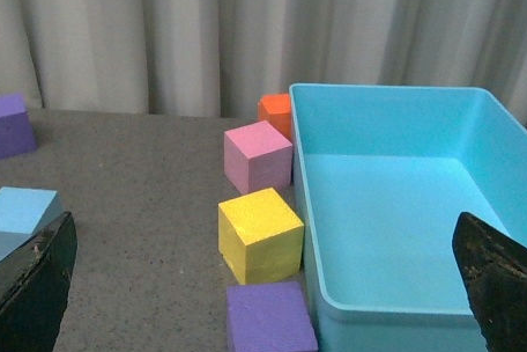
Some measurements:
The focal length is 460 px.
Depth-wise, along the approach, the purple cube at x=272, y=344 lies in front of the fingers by 118 millimetres.
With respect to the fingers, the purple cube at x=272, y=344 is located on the right.
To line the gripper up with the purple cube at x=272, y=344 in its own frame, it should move 28 millimetres to the right and 217 millimetres down.
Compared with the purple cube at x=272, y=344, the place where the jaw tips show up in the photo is higher.
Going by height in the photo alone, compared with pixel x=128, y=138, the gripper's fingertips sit lower.
